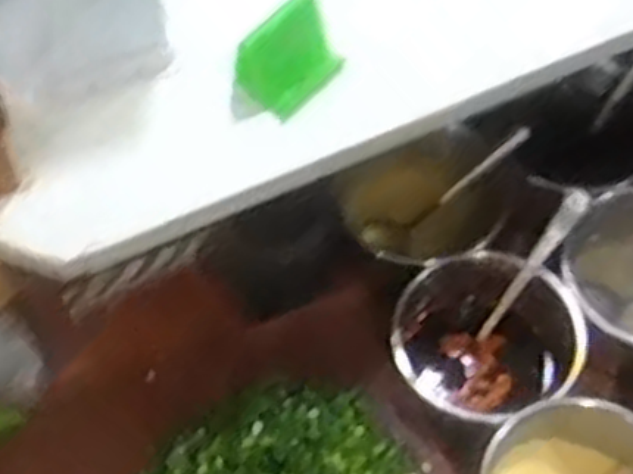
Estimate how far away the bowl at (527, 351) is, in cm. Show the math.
Edges: (389, 338), (589, 338)
True span ~ 14.9 cm
Span in the image = 589 - 389 = 200 px
Focal length ~ 1060 px
Distance = focal length * true span / span in the image = 1060 * 14.9 / 200 = 79.0 cm
